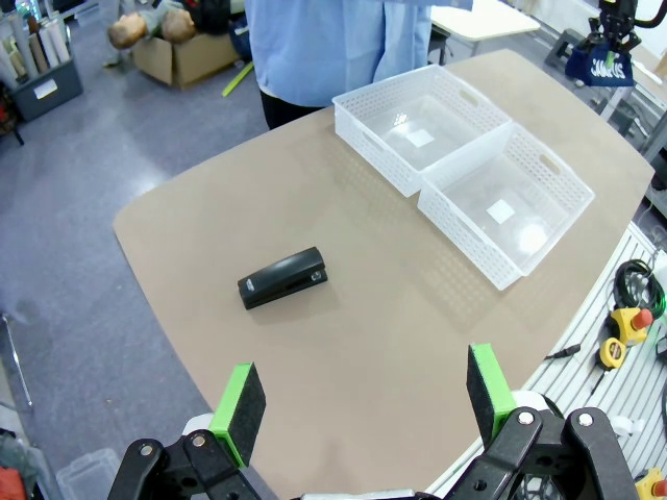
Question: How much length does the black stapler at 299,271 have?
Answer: around 115 millimeters

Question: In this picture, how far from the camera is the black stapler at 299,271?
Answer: around 479 millimeters

